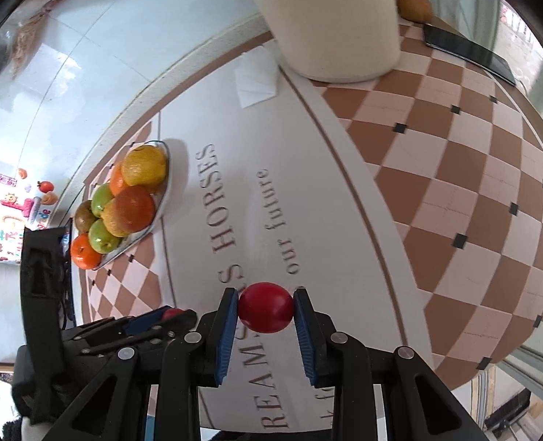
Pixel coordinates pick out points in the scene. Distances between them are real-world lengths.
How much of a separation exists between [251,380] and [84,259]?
1.029 ft

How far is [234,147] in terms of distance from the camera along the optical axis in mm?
256

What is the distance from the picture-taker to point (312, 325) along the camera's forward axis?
0.081 metres

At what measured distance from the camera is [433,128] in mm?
169

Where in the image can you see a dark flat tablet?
[471,55]

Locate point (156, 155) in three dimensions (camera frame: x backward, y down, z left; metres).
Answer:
(-0.241, -0.081, 0.139)

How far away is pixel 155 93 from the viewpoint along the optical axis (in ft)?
1.157

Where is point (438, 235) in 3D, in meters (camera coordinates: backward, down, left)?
(-0.151, 0.010, -0.141)

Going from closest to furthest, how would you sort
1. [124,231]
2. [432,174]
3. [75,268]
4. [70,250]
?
1. [432,174]
2. [124,231]
3. [70,250]
4. [75,268]

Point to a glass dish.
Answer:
[165,187]

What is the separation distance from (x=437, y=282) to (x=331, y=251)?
0.323 ft

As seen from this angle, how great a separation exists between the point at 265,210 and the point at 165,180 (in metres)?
0.138

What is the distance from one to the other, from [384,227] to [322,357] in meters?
0.139

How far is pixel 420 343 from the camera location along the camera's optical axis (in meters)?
0.135

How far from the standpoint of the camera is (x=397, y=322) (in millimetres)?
149

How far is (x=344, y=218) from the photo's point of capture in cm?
18.8

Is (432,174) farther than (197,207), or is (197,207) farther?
(197,207)

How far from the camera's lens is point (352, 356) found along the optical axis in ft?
0.200

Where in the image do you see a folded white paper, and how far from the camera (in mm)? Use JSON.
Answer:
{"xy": [257, 82], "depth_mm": 250}

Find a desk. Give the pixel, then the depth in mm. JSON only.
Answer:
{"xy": [449, 179], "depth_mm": 156}

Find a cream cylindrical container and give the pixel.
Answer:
(339,33)

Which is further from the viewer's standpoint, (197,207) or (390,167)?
(197,207)
